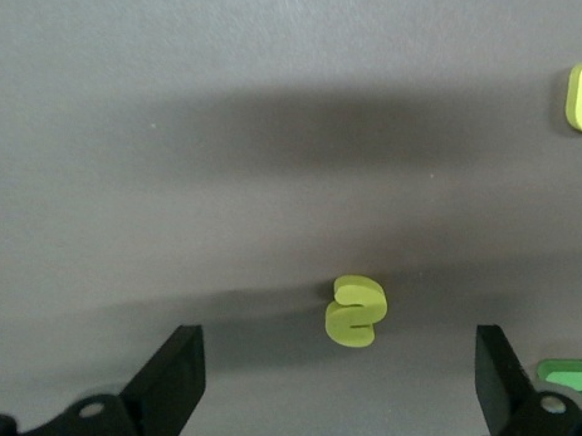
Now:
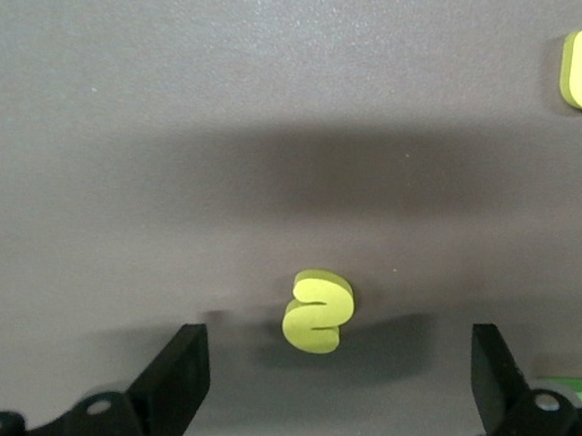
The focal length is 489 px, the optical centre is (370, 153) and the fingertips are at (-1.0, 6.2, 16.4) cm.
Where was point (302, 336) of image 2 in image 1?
[342, 333]
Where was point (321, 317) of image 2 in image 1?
[359, 317]
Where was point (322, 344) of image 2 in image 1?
[359, 340]
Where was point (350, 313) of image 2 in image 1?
[383, 313]
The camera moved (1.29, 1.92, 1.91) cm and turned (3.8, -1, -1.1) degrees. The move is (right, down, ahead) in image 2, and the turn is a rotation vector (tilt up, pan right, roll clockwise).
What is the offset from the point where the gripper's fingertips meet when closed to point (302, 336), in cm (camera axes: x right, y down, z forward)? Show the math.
Same point in image 1: (342, 333)
Lens distortion: small
Corrected for the turn = (342, 333) rotated by (-3.8, 1, 1.1) degrees = (346, 370)
Parallax in x = 346 − 302 = 44 px
Pixels from centre = 346 − 370 = -24 px
Depth = (focal length × move right − pixels from centre × move ahead) ÷ parallax = (489 × 1.29 − (-24) × 1.91) ÷ 44 = (630.81 − (-45.84)) ÷ 44 = 676.65 ÷ 44 = 15.4 cm
Right of the camera = (x − centre x) × depth ÷ focal length = (302 − 370) × 15.4 ÷ 489 = -2.1 cm
Down from the camera = (y − centre y) × depth ÷ focal length = (336 − 153) × 15.4 ÷ 489 = 5.8 cm
From the fingertips = (right, down, depth) − fingertips = (-2.1, 5.8, 15.4) − (-1.0, 6.2, 16.4) = (-1.1, -0.4, -1.0) cm
If I closed now, would that point be between the fingertips? yes
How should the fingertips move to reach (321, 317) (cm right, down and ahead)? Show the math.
Same point in image 1: (359, 317)
Lens distortion: small
Corrected for the turn = (359, 317) rotated by (-3.8, 1, 1.1) degrees = (364, 354)
Parallax in x = 364 − 321 = 43 px
Pixels from centre = 364 − 370 = -6 px
Depth = (focal length × move right − pixels from centre × move ahead) ÷ parallax = (489 × 1.29 − (-6) × 1.91) ÷ 43 = (630.81 − (-11.46)) ÷ 43 = 642.27 ÷ 43 = 14.9 cm
Right of the camera = (x − centre x) × depth ÷ focal length = (321 − 370) × 14.9 ÷ 489 = -1.5 cm
Down from the camera = (y − centre y) × depth ÷ focal length = (317 − 153) × 14.9 ÷ 489 = 5.0 cm
From the fingertips = (right, down, depth) − fingertips = (-1.5, 5.0, 14.9) − (-1.0, 6.2, 16.4) = (-0.5, -1.2, -1.5) cm
If I closed now, would that point be between the fingertips? maybe
